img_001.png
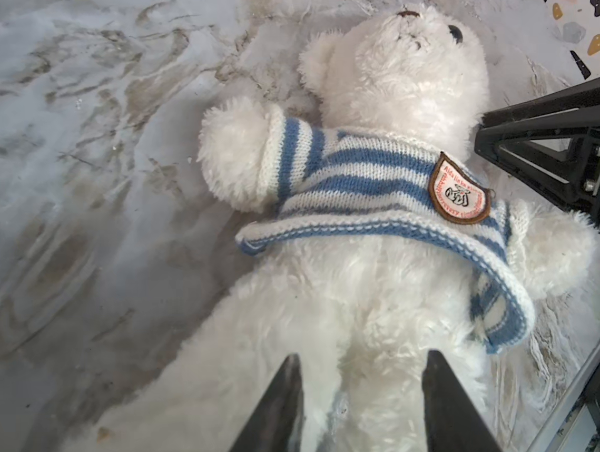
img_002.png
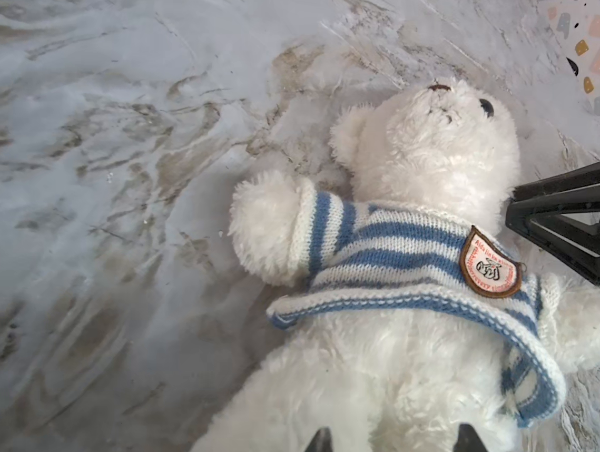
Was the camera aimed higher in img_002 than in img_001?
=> yes
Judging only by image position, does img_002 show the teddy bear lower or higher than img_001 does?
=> lower
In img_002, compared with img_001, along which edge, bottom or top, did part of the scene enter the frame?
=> top
